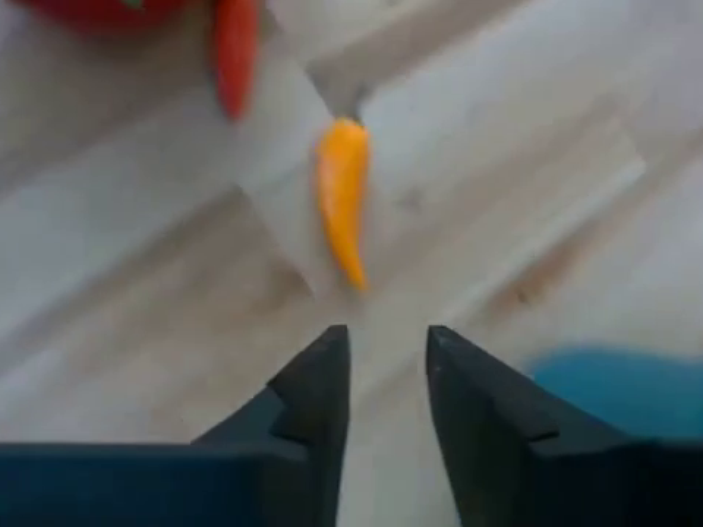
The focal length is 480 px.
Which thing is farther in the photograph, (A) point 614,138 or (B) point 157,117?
(A) point 614,138

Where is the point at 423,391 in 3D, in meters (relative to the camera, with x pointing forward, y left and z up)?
(0.183, -0.028, -0.050)

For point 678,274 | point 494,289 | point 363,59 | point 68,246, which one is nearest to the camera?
point 68,246

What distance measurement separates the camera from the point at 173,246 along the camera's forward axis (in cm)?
15.0

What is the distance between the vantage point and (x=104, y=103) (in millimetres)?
141

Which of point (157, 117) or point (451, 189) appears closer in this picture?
point (157, 117)

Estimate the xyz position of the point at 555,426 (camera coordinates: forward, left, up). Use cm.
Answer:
(6.1, -2.6, -2.1)

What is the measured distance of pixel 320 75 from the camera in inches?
6.32

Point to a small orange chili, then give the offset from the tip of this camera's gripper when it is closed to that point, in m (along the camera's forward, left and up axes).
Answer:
(343, 199), offset (0.048, 0.012, 0.041)

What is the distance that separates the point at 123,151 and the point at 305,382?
107mm

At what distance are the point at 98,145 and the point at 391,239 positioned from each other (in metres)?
0.100

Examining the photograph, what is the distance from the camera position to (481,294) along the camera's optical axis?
0.187 m

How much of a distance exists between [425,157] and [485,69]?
0.138 ft

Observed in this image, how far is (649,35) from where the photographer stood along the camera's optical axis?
8.02 inches

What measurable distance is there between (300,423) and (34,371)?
11.9 cm

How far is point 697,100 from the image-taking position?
0.707 ft

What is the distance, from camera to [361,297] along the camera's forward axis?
172 mm

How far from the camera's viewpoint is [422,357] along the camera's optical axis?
0.182 m
